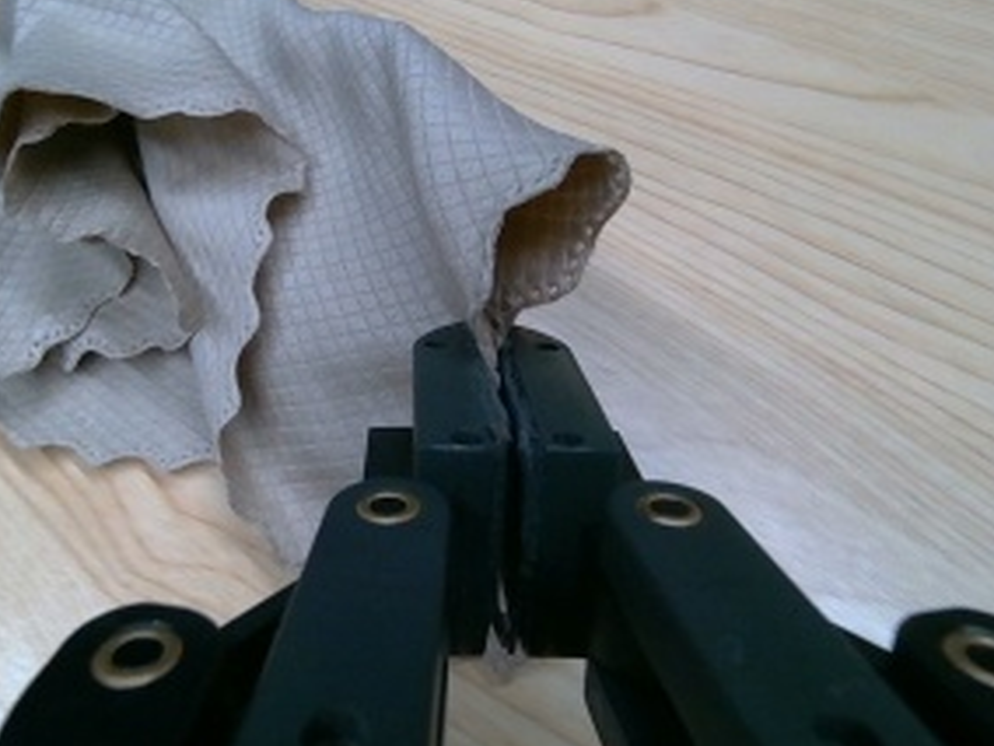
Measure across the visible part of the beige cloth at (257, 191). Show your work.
Physical size ≈ 8.4 cm
Edges: (116, 457), (352, 15)
Size in the image = √((352 - 116)² + (457 - 15)²) = 501 px
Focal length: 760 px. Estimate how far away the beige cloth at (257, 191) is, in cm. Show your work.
Distance = focal length × physical size / size in the image = 760 × 8.4 / 501 = 12.7 cm
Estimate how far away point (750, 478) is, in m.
0.123
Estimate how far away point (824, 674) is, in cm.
5.1
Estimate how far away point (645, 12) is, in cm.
18.8
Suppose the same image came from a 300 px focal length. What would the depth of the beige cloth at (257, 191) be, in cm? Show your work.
Distance = focal length × physical size / size in the image = 300 × 8.4 / 501 = 5.0 cm
